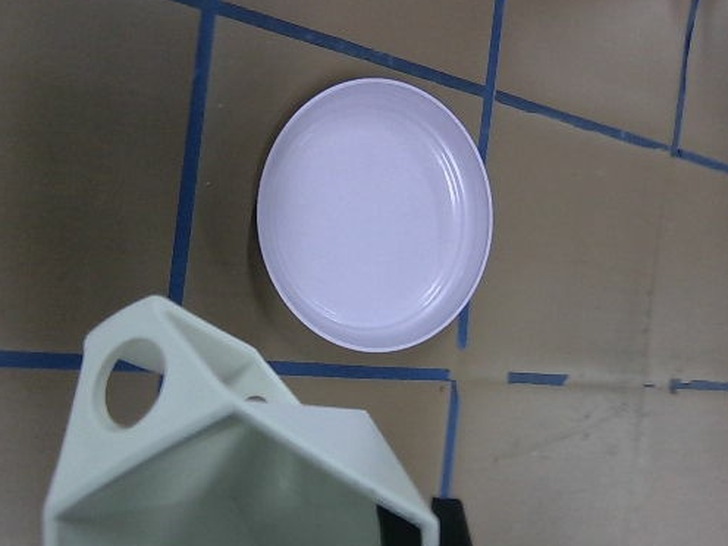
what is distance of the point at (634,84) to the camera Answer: 65.0 cm.
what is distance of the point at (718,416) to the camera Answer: 74.5 cm.
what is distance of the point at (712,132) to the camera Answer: 71.2 cm.
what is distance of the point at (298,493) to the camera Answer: 18.8 cm.
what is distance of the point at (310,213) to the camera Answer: 48.6 cm.
